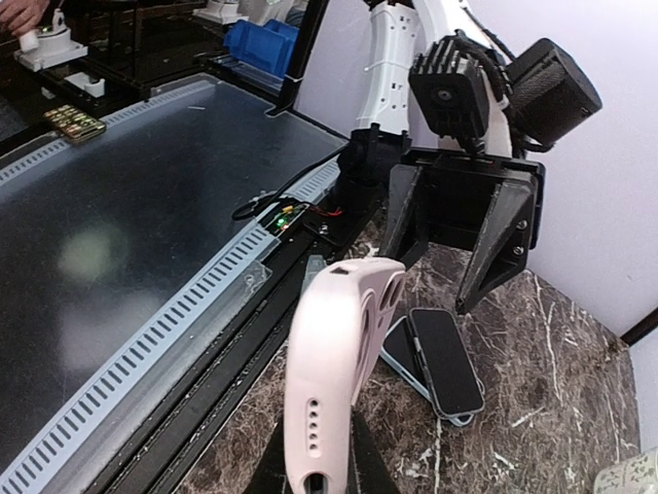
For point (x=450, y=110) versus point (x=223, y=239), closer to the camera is point (x=450, y=110).
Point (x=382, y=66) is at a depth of 16.9in.
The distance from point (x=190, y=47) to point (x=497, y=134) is 128.3in.
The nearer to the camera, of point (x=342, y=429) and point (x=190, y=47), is point (x=342, y=429).
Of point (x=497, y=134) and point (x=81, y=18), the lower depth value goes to point (x=497, y=134).
